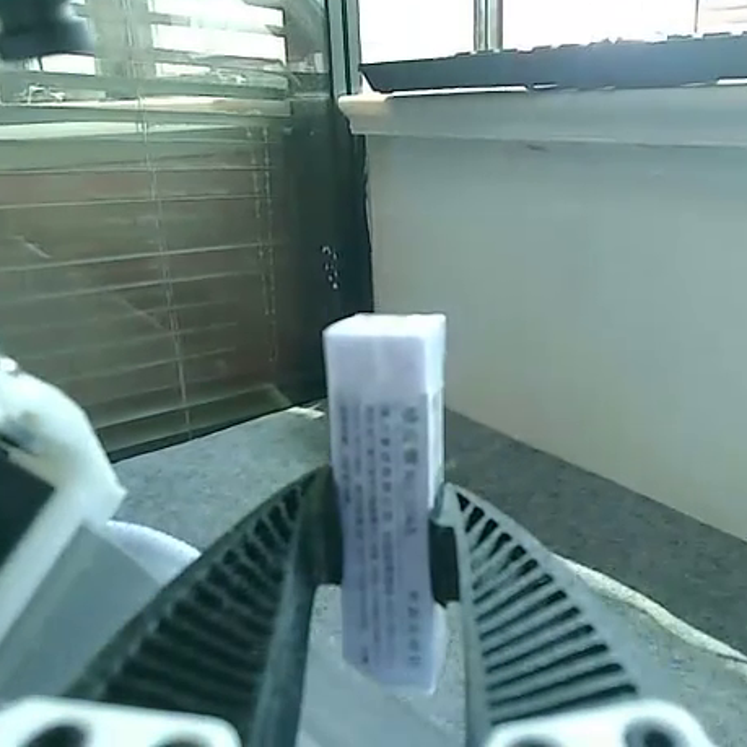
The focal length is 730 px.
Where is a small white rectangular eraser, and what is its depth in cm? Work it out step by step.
Position in the image: (388, 487)
Endpoints: (339, 503), (436, 503)
Size in the image = 436 - 339 = 97 px
Real size ≈ 1.6 cm
Distance = focal length × real size / size in the image = 730 × 1.6 / 97 = 12.0 cm
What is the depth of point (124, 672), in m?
0.08
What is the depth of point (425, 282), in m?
0.62
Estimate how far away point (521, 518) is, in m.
0.47
